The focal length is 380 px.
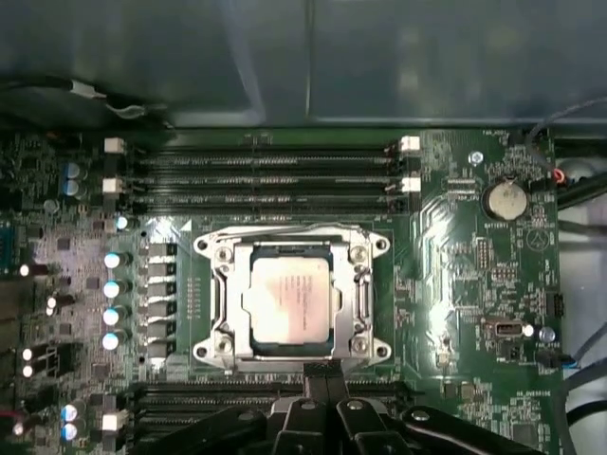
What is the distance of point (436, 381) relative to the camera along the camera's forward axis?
19.6 centimetres

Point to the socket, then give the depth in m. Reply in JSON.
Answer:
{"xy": [224, 300], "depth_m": 0.193}

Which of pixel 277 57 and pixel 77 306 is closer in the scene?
pixel 277 57

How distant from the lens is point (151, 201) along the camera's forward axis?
0.651ft

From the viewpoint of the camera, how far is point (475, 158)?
201mm

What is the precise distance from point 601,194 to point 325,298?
0.556 feet

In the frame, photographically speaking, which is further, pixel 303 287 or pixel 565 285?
pixel 565 285

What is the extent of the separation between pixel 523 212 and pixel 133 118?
209 mm

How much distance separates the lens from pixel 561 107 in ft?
0.594

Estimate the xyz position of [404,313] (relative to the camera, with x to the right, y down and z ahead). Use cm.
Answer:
(5.4, 4.3, 19.7)

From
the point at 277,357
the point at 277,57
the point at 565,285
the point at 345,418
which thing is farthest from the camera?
the point at 565,285

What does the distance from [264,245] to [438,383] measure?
116 mm

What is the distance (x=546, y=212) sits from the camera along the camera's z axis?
0.201m

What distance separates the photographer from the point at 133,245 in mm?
199

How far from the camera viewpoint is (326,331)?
0.189 meters

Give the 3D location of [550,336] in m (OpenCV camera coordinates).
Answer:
(0.130, 0.055, 0.195)

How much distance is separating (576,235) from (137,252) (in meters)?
0.245

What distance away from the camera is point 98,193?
0.200 m
